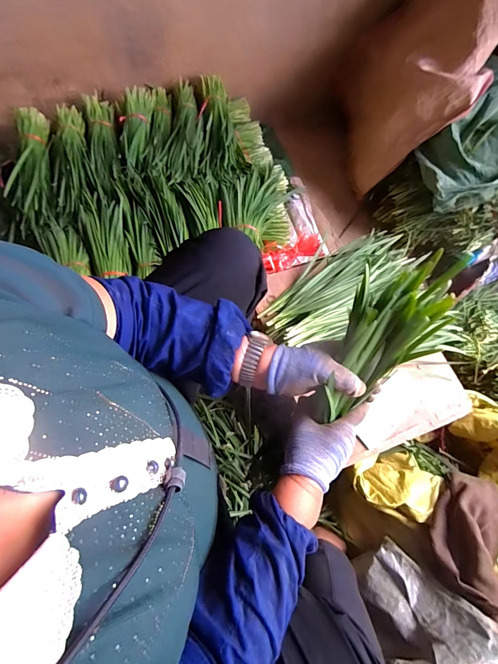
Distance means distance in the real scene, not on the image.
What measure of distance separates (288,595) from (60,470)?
283 millimetres

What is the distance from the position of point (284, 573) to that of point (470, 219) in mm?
1098

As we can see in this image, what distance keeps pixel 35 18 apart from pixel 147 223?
65.4 centimetres

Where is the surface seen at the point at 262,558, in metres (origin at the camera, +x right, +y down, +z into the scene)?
(0.015, 0.248, 0.359)

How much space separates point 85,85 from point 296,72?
2.504 ft

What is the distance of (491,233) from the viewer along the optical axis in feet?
3.29

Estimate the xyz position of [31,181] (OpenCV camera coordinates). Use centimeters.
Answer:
(-62.6, -43.5, 94.5)

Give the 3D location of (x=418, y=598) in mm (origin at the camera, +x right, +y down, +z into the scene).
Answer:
(291, 457, 563)

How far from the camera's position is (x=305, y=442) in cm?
42.1

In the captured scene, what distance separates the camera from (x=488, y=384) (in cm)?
89.0

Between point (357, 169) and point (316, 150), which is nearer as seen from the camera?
point (357, 169)

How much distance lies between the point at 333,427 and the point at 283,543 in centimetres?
14.6

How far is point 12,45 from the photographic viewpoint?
3.132 feet

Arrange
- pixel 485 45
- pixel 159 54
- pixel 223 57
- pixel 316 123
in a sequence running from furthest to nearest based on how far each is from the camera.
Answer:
pixel 316 123, pixel 223 57, pixel 159 54, pixel 485 45

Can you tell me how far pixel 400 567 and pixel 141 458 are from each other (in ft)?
1.87

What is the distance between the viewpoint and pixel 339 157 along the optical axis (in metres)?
1.29

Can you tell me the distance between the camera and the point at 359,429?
25.42 inches

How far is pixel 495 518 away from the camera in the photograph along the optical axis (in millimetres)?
602

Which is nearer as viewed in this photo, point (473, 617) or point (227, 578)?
point (227, 578)

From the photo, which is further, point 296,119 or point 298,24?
point 296,119

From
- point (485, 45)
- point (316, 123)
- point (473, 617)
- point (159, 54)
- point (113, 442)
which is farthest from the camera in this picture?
point (316, 123)

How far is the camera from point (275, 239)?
0.96 m

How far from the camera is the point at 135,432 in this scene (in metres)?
0.28
